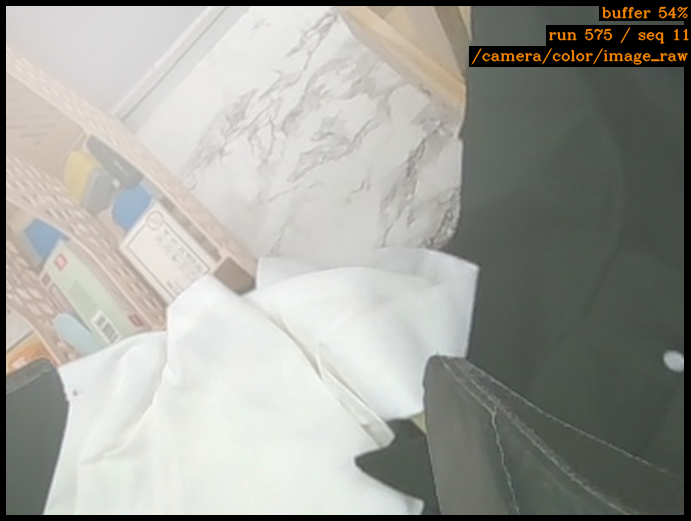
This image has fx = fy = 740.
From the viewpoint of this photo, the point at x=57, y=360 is 58.4 cm away.
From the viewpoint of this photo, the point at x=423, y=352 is 42.3 cm away.
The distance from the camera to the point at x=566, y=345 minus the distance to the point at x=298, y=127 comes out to -20.5 cm.
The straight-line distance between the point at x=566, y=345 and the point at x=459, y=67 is 21.6 cm.
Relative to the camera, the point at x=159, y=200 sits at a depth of 65.0 cm.
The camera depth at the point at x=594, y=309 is 46.2 cm.
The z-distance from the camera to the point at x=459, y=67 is 54.5 cm.
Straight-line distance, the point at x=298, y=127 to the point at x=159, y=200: 14.1 cm.
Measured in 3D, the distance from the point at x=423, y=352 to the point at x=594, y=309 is 11.6 cm.
